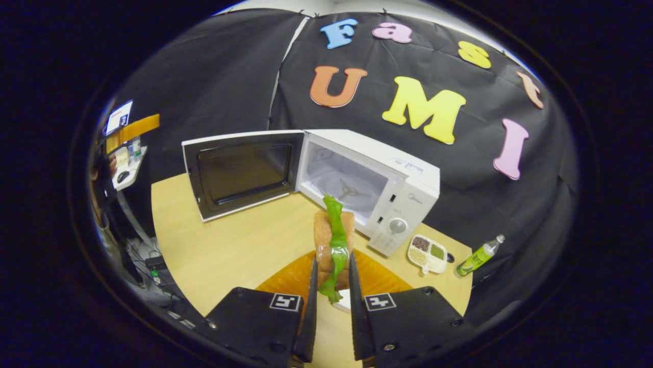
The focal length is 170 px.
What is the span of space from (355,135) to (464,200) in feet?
1.94

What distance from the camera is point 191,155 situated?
24.8 centimetres

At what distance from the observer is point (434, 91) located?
47.2 cm

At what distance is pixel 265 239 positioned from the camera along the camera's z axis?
0.38m

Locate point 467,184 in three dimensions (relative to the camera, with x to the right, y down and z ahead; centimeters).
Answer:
(59.4, -1.2, 50.4)

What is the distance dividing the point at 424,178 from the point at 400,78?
1.897ft

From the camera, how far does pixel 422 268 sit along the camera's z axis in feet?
1.20

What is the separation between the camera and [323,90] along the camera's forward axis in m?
0.73

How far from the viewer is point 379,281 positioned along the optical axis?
8.4 cm

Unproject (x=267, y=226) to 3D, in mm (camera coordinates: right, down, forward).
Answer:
(-173, 125, 425)

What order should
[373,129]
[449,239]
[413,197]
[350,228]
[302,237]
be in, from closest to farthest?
1. [350,228]
2. [413,197]
3. [302,237]
4. [449,239]
5. [373,129]

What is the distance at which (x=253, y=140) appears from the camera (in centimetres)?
37.2

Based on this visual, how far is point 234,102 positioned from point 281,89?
1.144 ft

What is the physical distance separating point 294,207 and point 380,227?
0.29 meters

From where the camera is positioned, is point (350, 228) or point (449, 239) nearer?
point (350, 228)

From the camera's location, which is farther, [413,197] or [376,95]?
[376,95]

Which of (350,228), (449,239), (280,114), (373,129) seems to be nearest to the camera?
(350,228)

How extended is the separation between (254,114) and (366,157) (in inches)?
33.79

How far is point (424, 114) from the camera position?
54.5cm

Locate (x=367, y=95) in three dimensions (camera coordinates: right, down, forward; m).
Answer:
(0.189, -0.498, 0.652)

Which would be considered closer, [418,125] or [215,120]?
[418,125]

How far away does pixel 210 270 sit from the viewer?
0.805 ft

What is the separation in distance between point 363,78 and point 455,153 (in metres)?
0.58
